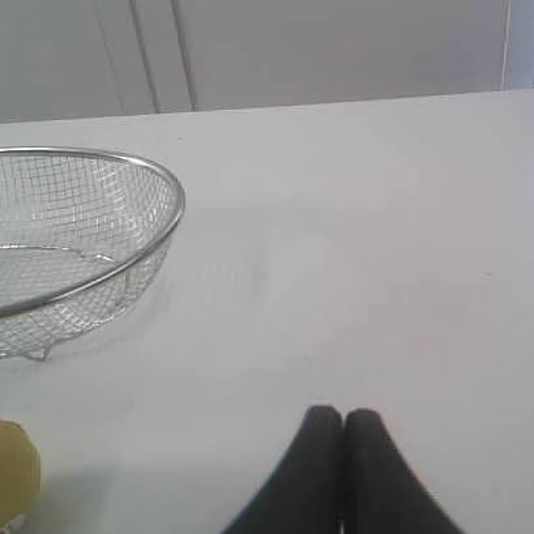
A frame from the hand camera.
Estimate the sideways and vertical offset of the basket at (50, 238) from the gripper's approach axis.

8.5 inches left and 2.4 inches down

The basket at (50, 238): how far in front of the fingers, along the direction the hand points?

14.4 inches

